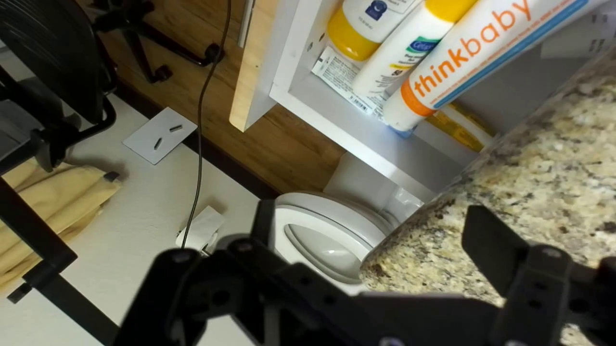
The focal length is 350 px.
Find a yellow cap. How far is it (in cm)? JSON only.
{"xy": [353, 44], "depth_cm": 28.4}
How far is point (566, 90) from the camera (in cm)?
15.8
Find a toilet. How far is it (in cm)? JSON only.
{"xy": [330, 226], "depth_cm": 99.0}
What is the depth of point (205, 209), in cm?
146.8
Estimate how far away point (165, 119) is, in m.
1.743
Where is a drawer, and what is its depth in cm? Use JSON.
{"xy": [420, 160], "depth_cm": 32.1}
